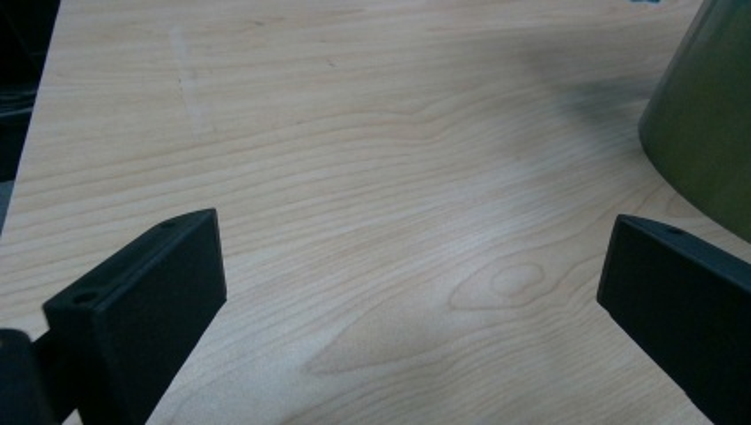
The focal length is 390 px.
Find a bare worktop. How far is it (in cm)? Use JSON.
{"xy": [353, 176], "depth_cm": 19.2}
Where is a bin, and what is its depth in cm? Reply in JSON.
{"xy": [709, 124], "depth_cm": 17.9}
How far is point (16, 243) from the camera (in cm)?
15.5
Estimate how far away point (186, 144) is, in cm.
20.2
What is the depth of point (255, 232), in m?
0.165
